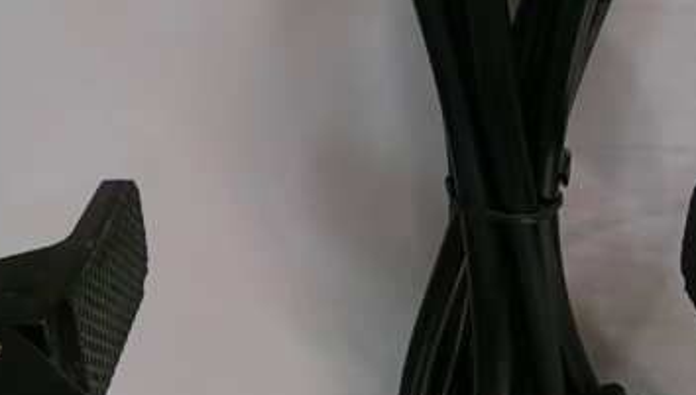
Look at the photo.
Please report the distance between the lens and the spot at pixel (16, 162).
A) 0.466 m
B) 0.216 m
B
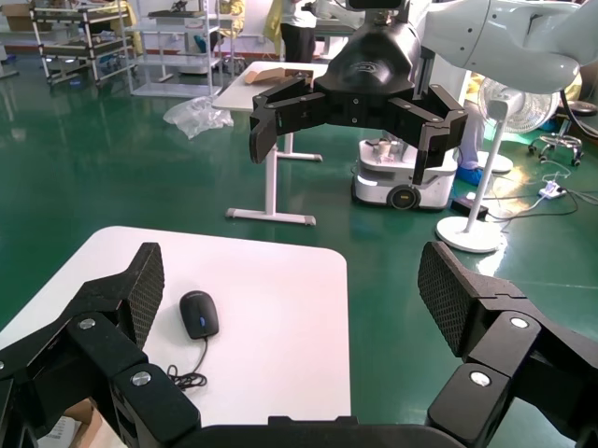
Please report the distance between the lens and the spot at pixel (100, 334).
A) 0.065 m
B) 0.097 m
B
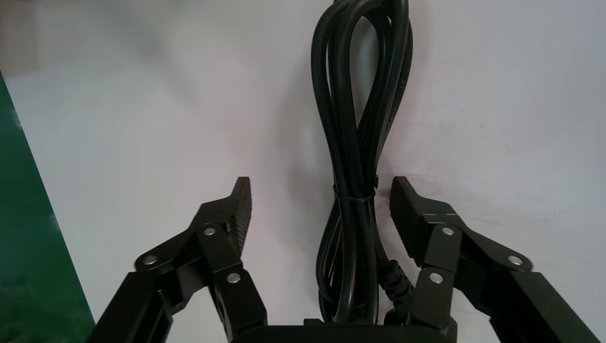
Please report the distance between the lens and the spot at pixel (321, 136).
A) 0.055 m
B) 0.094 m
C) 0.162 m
C
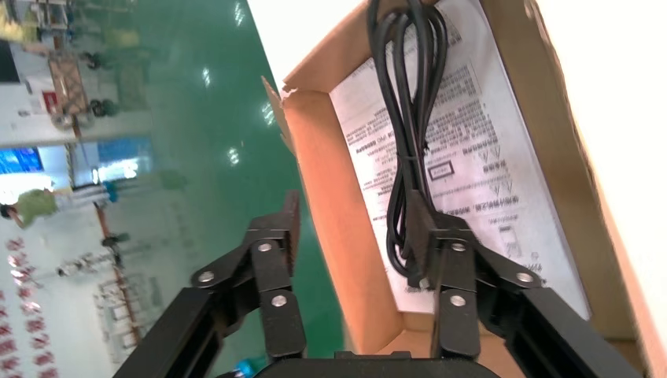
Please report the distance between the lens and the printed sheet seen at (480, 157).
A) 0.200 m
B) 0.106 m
A
